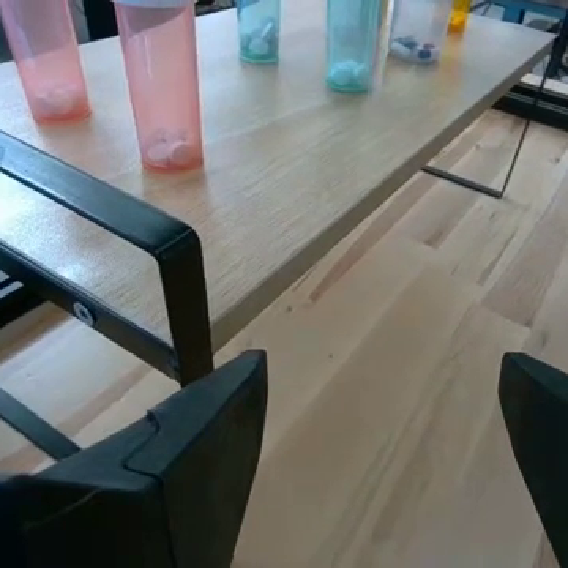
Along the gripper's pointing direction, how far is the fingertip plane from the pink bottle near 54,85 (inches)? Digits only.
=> 4.6
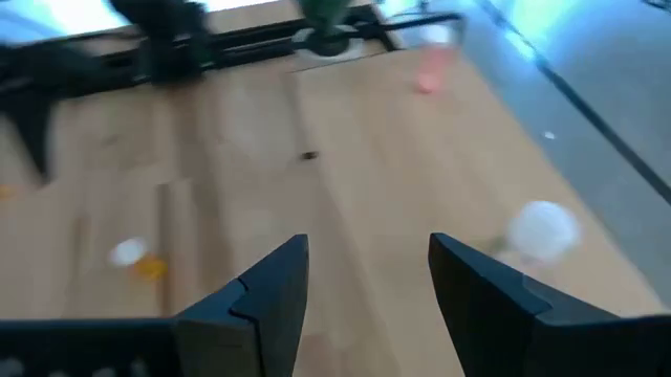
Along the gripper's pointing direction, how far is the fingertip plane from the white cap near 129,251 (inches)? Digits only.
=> 8.0
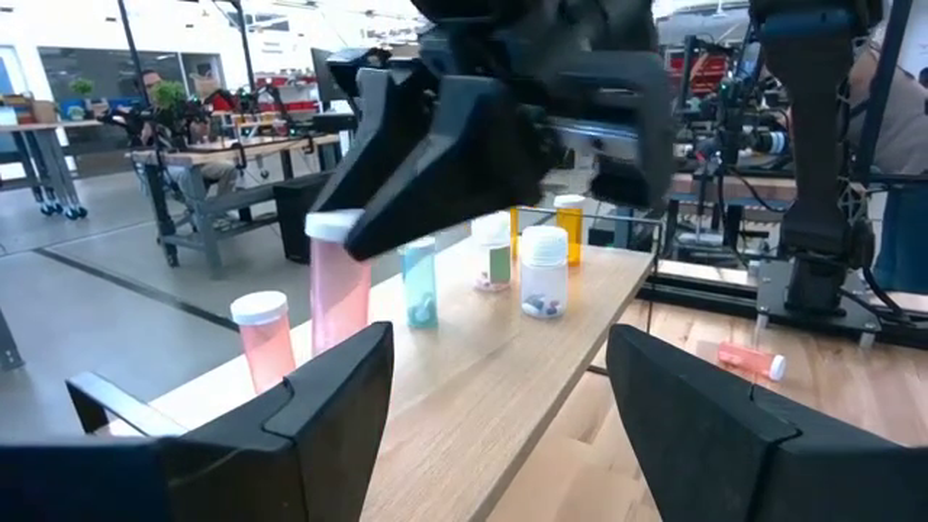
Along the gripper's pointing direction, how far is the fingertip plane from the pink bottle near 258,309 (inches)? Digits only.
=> 4.5
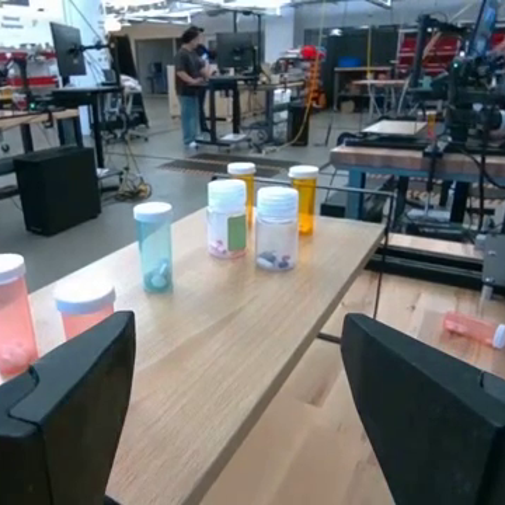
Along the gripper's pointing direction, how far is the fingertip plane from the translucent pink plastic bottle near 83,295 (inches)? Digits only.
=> 3.7
